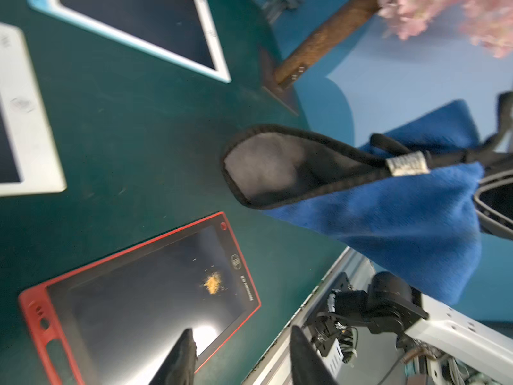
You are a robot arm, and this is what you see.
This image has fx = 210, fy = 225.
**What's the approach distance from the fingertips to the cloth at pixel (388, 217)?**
The cloth at pixel (388, 217): 3.2 inches.

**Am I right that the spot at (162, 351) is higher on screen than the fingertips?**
No.

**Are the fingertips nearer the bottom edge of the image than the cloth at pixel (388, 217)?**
Yes.

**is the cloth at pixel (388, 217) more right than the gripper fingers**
Yes

